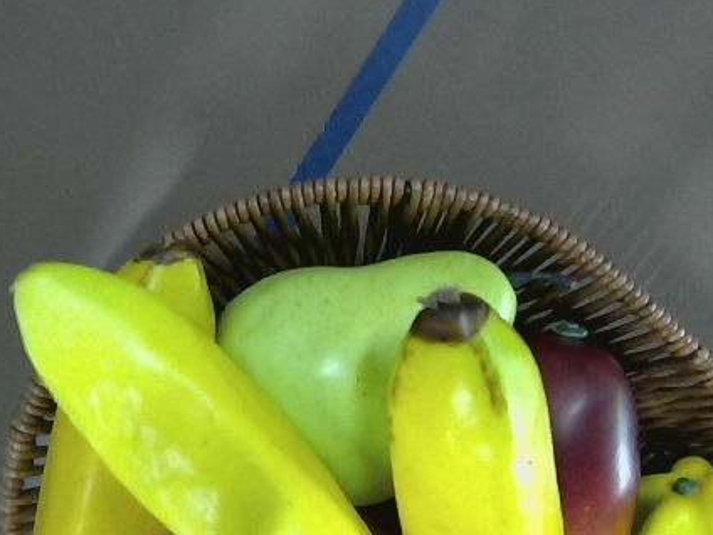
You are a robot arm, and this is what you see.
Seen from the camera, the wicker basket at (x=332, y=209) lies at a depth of 228 mm.
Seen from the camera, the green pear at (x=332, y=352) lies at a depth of 200 mm.
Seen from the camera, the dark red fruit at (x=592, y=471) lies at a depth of 226 mm.
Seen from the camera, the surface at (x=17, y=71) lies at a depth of 249 mm.
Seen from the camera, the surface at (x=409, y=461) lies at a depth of 180 mm.
